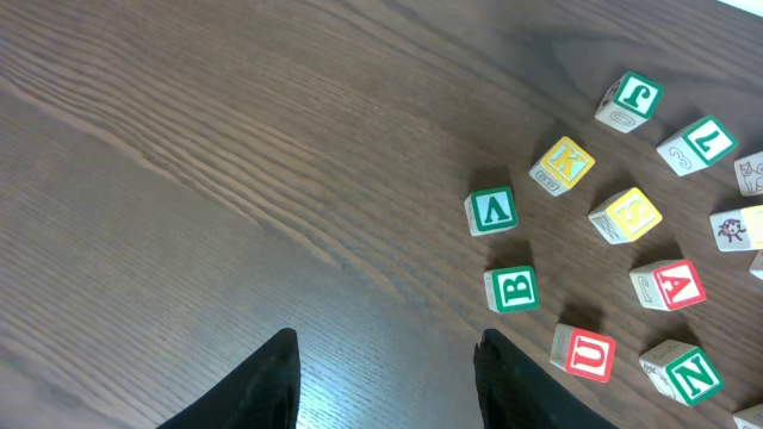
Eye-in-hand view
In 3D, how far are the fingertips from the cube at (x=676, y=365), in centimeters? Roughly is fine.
27

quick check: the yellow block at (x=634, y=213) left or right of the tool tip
right

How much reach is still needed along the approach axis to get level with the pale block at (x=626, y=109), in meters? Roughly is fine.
0.23

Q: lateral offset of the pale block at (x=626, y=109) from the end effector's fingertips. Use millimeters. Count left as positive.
-183

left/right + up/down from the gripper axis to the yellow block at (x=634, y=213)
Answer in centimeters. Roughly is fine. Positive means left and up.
[-18, -5]

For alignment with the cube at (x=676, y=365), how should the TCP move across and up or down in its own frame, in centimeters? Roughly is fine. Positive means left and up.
[-20, -13]

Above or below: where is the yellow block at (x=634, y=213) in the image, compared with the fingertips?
above

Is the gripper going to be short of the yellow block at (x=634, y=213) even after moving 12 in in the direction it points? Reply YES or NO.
NO

